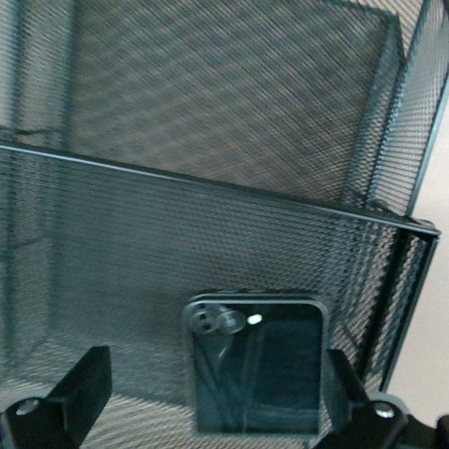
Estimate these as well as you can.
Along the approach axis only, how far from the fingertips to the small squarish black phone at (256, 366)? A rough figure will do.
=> ~0.03 meters.
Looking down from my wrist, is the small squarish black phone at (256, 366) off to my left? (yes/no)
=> No.
